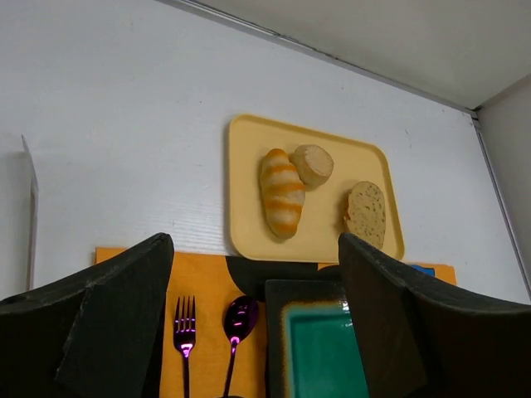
depth of the plate at pixel (253, 134)
Use inches.
Answer:
The plate at pixel (253, 134) sits about 19.2 inches away.
Left of the end effector or right of it, where's the plate at pixel (253, 134)?
Answer:
Left, that's it.
How far left or right of the fingertips is the brownish slice at pixel (363, 215), in inches?
Answer:
Just about 6.1 inches to the right.
Give me the fingertip distance to the round bun at pixel (312, 161). Use inches.
Answer:
The round bun at pixel (312, 161) is 13.3 inches away.
Measured only along the gripper's pointing direction, how far away from the fingertips is the brownish slice at pixel (363, 215), in inches?
Answer:
I'd say 8.6 inches.
